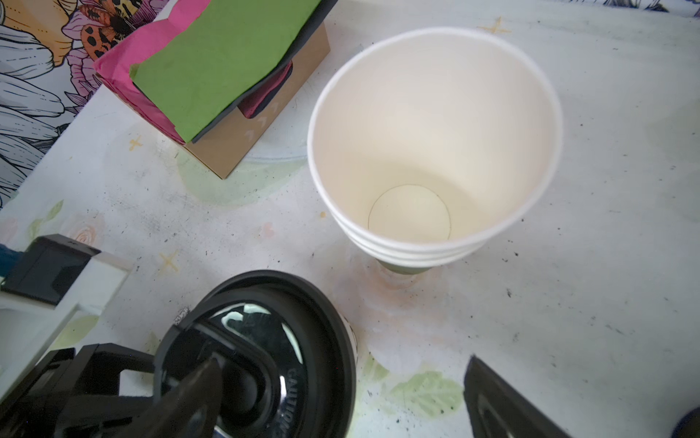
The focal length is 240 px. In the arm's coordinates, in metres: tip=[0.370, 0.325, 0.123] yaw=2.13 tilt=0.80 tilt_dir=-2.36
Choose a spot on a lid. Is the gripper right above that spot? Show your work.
Lid: pixel (266, 323)
Going straight down, the gripper lands at: (344, 368)
Offset right in the picture ≈ -0.030 m
Offset up in the picture ≈ 0.016 m
Picture right, in the arm's axes = (cos(yaw), sin(yaw)) = (cos(2.13), sin(2.13)) = (-0.531, 0.848)
Picture up, in the arm's axes = (-sin(yaw), cos(yaw)) = (-0.848, -0.531)
Move = offset right × picture right + offset up × picture up = -0.030 × (-0.531, 0.848) + 0.016 × (-0.848, -0.531) = (0.002, -0.034) m
Target = tip + move = (0.370, 0.325) + (0.002, -0.034) = (0.372, 0.291) m
Length of the move = √(0.002² + (-0.034)²) = 0.034 m
Lined up (within 0.02 m)? 0.034 ≥ 0.02, so no
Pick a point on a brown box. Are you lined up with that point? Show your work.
Brown box: pixel (224, 145)
Going straight down, the gripper lands at: (344, 368)
Offset right in the picture ≈ -0.146 m
Offset up in the picture ≈ 0.180 m
Picture right, in the arm's axes = (cos(yaw), sin(yaw)) = (cos(2.13), sin(2.13)) = (-0.531, 0.848)
Picture up, in the arm's axes = (-sin(yaw), cos(yaw)) = (-0.848, -0.531)
Move = offset right × picture right + offset up × picture up = -0.146 × (-0.531, 0.848) + 0.180 × (-0.848, -0.531) = (-0.075, -0.219) m
Target = tip + move = (0.370, 0.325) + (-0.075, -0.219) = (0.295, 0.106) m
Length of the move = √((-0.075)² + (-0.219)²) = 0.231 m
Lined up (within 0.02 m)? 0.231 ≥ 0.02, so no
